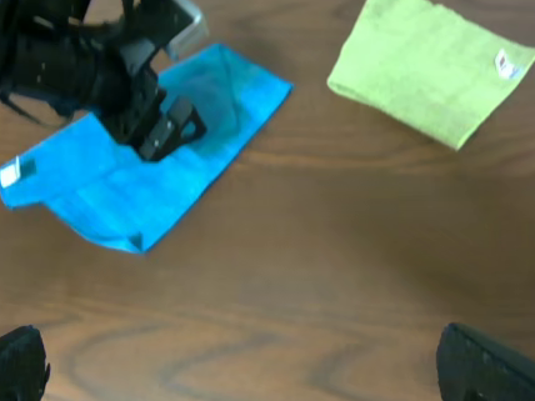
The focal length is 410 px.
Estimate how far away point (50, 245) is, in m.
0.45
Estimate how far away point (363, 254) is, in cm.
39.5
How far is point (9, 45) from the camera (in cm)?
25.6
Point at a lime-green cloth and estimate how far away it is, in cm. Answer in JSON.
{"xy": [415, 69], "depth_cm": 47.2}
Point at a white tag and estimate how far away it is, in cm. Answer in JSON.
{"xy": [9, 171], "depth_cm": 47.3}
